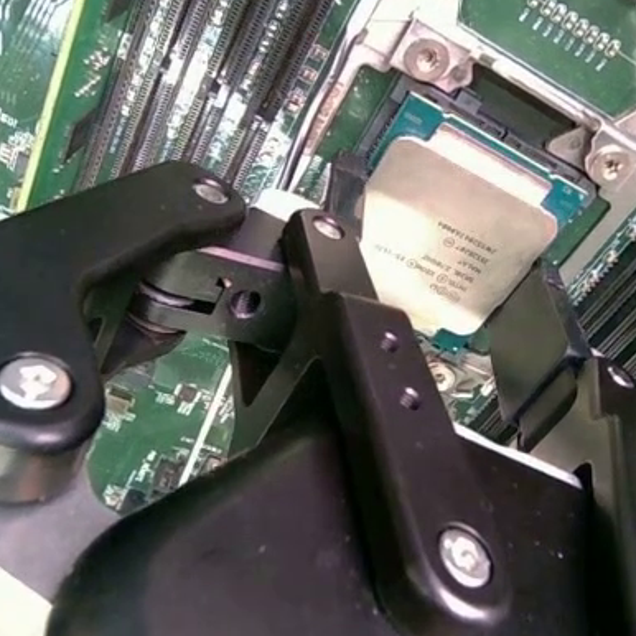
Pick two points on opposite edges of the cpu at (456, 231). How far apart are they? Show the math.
Actual span ≈ 4.2 cm
Endpoints: (366, 183), (525, 269)
Span in pixels = √((525 - 366)² + (269 - 183)²) = 181 px
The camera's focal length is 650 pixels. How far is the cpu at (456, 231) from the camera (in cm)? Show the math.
Distance from the camera = focal length × actual span / span in pixels = 650 × 4.2 / 181 = 15.1 cm
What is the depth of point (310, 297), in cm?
9.7
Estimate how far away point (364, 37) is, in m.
0.13
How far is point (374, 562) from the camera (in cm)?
6.4
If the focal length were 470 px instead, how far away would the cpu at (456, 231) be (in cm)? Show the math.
Distance from the camera = focal length × actual span / span in pixels = 470 × 4.2 / 181 = 10.9 cm
